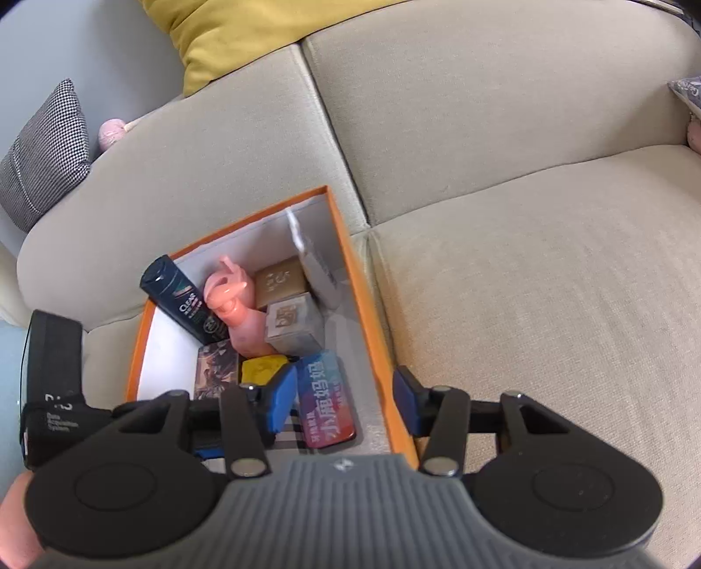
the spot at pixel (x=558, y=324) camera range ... 27.3 centimeters
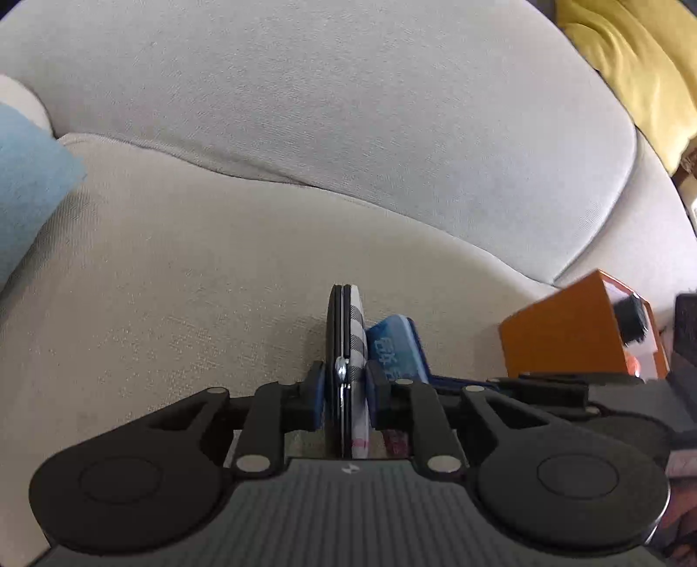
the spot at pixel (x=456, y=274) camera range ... 30.7 centimeters
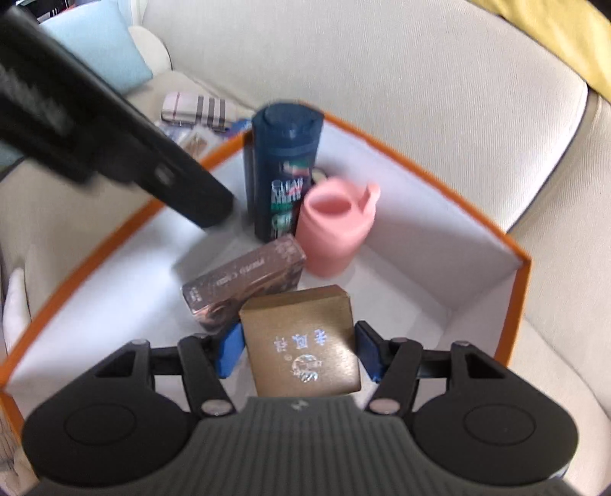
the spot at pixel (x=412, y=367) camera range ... 7.6 centimeters
